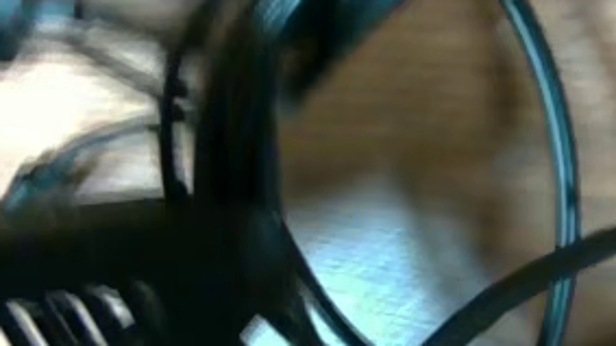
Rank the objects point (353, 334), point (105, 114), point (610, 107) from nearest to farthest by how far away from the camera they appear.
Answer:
point (610, 107), point (353, 334), point (105, 114)

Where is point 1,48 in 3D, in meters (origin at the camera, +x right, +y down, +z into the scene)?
(-0.074, -0.030, 0.177)

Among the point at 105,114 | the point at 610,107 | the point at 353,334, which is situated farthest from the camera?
the point at 105,114

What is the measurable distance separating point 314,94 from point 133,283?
50 mm

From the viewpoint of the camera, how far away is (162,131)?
15.2 centimetres

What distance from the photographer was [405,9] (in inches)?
4.51

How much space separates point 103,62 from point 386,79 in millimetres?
70

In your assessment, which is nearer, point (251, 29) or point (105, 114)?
point (251, 29)

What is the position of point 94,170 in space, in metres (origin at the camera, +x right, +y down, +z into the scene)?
(-0.051, 0.000, 0.173)

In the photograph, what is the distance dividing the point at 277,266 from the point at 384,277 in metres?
0.027

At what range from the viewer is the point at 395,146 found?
0.124m

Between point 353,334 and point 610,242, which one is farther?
point 353,334

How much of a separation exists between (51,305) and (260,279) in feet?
0.108

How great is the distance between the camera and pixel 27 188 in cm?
19.0

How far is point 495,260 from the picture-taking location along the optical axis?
0.119 metres

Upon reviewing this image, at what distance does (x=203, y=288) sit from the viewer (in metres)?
0.105

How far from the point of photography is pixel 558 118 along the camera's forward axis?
10.3cm

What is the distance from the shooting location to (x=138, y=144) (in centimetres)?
16.1

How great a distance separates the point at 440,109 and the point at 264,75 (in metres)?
0.029

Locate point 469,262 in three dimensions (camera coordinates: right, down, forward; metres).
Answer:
(0.028, 0.016, 0.123)

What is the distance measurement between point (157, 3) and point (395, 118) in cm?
5.6

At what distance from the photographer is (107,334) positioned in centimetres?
9.6

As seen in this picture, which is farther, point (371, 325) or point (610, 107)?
point (371, 325)
